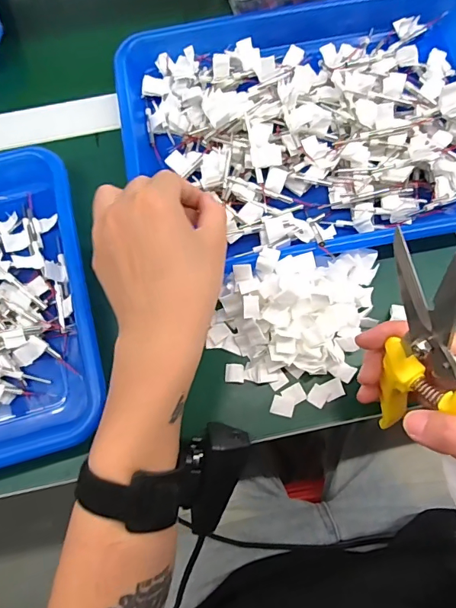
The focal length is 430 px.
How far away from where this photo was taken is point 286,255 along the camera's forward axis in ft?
1.07

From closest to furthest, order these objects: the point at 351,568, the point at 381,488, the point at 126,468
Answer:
the point at 126,468
the point at 351,568
the point at 381,488

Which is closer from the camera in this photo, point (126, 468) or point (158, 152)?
point (126, 468)

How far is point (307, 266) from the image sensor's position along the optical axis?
32.8 cm

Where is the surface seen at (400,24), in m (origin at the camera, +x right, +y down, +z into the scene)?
(0.164, -0.264, 0.402)

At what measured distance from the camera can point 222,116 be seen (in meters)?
0.35

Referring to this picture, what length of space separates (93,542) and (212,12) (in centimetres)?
51.7

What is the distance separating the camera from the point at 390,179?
0.34 metres

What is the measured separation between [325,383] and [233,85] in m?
0.27

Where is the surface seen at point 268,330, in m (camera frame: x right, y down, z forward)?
(0.032, 0.020, 0.324)

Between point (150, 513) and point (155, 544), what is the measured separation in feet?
0.10

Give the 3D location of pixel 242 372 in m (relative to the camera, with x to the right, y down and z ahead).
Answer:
(0.012, 0.053, 0.329)

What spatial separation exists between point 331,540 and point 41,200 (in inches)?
16.64

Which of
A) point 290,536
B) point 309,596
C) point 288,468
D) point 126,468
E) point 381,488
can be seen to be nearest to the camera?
point 126,468

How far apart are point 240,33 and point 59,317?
12.39 inches

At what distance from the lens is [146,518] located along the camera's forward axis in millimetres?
247

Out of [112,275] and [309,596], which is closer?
[112,275]

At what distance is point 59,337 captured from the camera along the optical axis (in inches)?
13.67

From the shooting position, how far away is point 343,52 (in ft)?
1.33

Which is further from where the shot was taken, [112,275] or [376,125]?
[376,125]

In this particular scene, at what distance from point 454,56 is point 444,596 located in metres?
0.47

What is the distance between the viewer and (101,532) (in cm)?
25.1

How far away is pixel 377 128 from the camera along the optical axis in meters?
0.35
